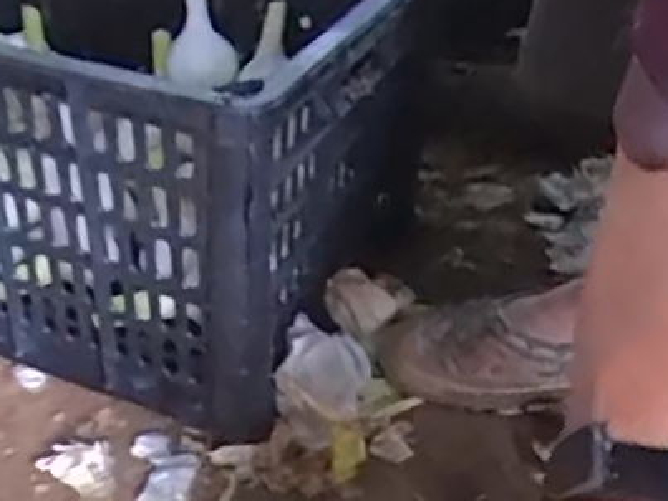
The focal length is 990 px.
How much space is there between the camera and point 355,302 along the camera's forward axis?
65.9 cm

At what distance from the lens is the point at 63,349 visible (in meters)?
0.622

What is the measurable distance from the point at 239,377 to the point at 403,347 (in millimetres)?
124

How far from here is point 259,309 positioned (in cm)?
53.8

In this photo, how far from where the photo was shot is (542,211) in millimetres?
814

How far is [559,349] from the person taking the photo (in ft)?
1.958

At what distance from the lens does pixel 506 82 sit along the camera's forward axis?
87.1 cm

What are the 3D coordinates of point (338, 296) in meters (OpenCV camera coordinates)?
(0.002, 0.032, 0.666)

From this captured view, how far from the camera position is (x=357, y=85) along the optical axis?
0.600m

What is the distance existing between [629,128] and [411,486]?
294 millimetres

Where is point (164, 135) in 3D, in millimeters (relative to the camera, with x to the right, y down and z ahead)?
(-84, -56, 491)

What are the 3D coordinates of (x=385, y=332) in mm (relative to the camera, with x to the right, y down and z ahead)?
(33, 56, 660)

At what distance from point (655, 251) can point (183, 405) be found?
0.358 meters

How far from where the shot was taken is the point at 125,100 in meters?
0.487

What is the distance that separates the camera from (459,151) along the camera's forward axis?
2.823ft
